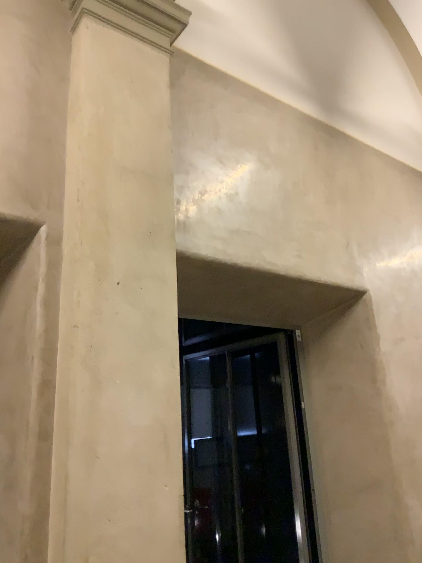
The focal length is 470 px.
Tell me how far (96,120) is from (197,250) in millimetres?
916

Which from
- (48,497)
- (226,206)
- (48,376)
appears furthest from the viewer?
(226,206)

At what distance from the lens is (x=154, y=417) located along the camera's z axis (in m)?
2.07

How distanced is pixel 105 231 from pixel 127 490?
1153 millimetres

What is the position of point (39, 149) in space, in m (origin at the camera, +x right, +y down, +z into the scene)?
(-0.85, -0.63, 2.32)

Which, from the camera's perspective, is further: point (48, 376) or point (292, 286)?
point (292, 286)

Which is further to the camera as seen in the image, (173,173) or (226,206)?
(226,206)

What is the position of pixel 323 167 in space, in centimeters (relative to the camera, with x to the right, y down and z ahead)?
(94, -90, 387)

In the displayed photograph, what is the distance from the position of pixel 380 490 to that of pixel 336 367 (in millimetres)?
922

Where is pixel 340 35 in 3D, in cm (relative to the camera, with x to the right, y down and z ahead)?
(135, -248, 481)

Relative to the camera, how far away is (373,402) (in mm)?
3506

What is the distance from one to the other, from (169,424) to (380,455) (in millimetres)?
2035

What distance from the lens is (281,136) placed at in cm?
363

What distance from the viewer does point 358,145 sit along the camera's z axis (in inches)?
170

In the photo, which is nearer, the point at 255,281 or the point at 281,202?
the point at 255,281

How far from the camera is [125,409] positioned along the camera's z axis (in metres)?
2.02

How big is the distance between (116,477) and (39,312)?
0.80 metres

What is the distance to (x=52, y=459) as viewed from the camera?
1889 mm

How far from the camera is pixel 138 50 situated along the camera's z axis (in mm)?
2678

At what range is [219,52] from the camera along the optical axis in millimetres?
3455

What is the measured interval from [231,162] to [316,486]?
2.53 m

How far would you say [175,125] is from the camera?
117 inches

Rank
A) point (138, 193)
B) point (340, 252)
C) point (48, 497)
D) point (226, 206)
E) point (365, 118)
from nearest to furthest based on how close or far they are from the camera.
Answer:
1. point (48, 497)
2. point (138, 193)
3. point (226, 206)
4. point (340, 252)
5. point (365, 118)
